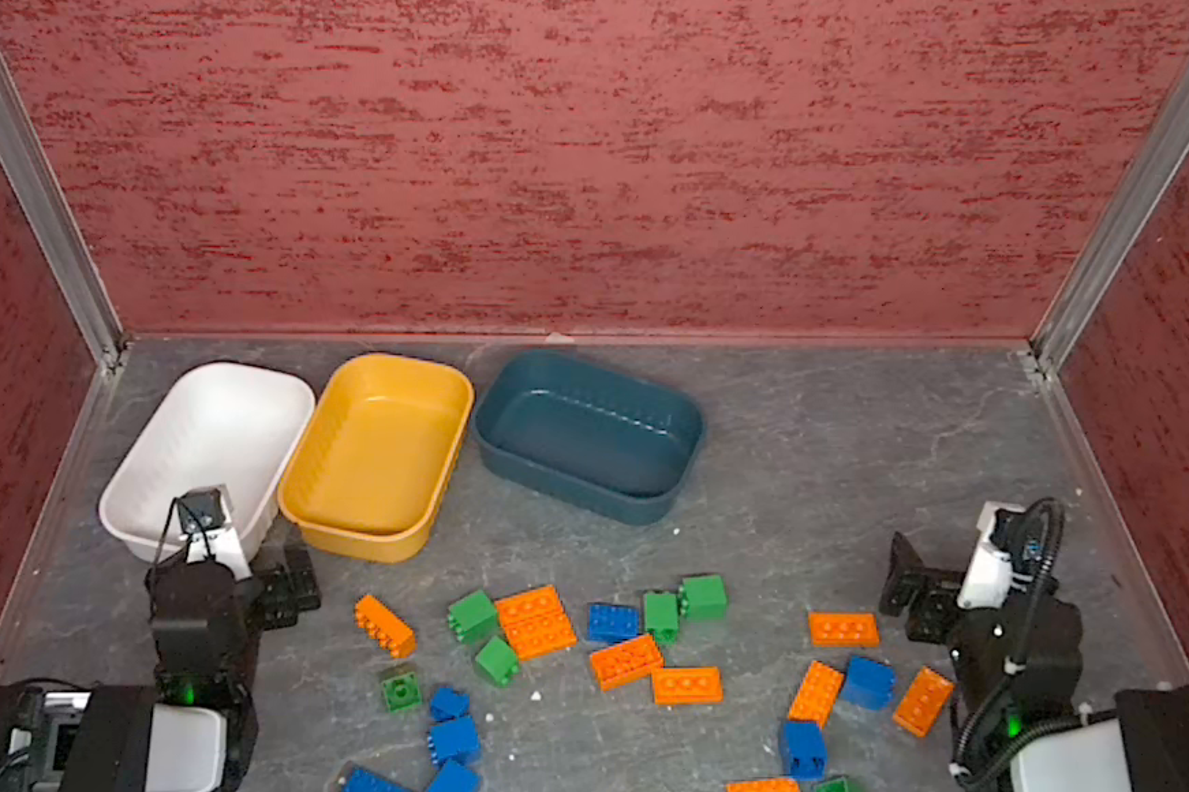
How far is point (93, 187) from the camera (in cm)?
110.6
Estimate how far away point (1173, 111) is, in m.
0.994
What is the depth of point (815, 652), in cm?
96.5
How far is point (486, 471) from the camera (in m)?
1.104
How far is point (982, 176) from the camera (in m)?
1.082
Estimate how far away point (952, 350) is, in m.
1.234
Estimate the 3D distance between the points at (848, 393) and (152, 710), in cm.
90.9
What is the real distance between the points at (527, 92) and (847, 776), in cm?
72.3
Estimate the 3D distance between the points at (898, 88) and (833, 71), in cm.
7.2
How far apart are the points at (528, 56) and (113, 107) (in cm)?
43.7
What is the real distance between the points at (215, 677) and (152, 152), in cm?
61.0
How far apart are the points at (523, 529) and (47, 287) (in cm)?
62.8
